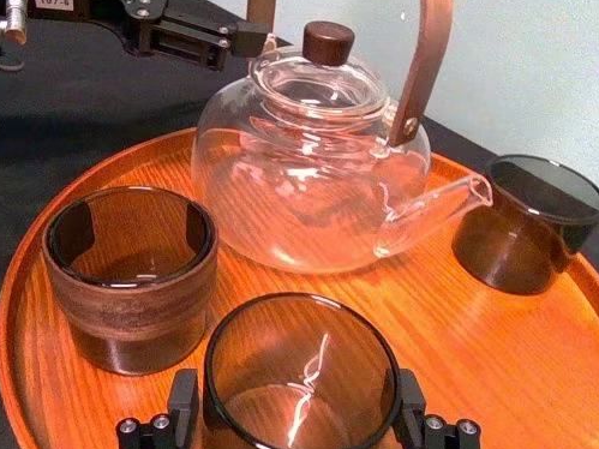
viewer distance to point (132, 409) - 194mm.
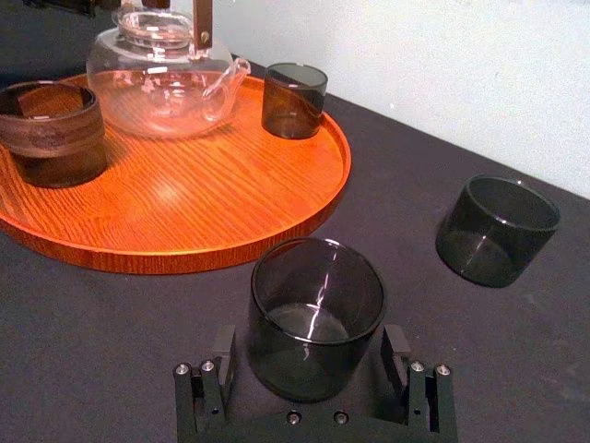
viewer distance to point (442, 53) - 424mm.
